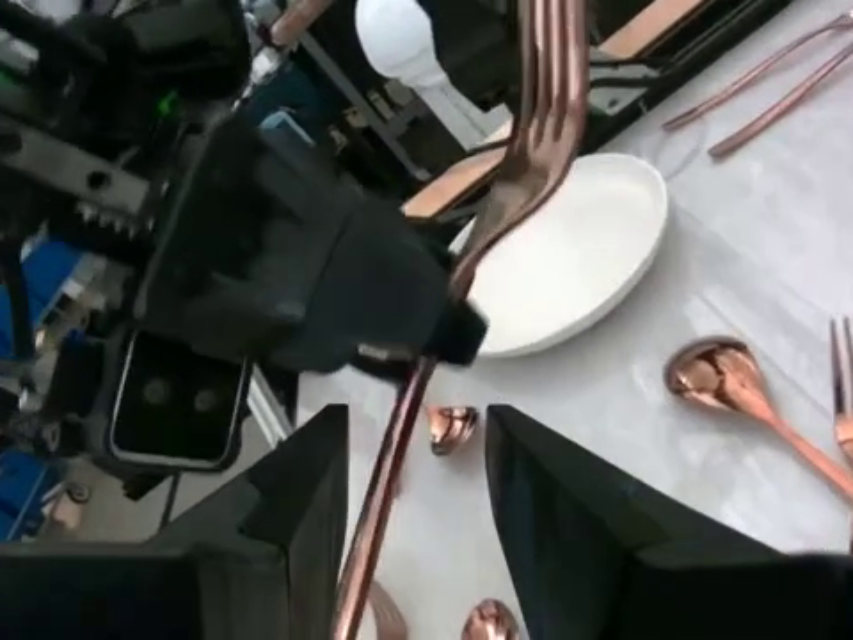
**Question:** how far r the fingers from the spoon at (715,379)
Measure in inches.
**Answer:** Approximately 10 inches

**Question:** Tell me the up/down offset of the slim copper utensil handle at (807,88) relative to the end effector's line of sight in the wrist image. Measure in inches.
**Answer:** 3 inches up

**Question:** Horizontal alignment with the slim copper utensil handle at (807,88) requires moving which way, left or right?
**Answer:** Right

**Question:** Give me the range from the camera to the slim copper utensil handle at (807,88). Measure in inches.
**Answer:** Approximately 15 inches

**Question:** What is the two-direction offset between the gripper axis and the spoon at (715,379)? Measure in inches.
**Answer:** 7 inches right, 3 inches down

